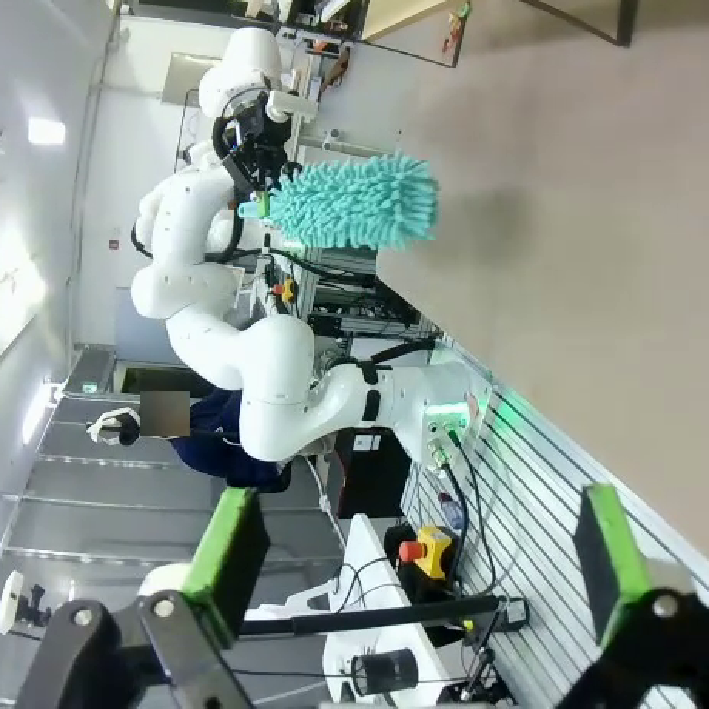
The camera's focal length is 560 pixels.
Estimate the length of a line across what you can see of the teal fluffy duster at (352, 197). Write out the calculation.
True size ≈ 9.6 cm
Opposite edges: (348, 164), (358, 245)
Apparent size = √((358 − 348)² + (245 − 164)²) = 82 px
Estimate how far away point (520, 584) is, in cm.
80.4
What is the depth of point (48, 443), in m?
3.282
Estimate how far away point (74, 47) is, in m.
3.217
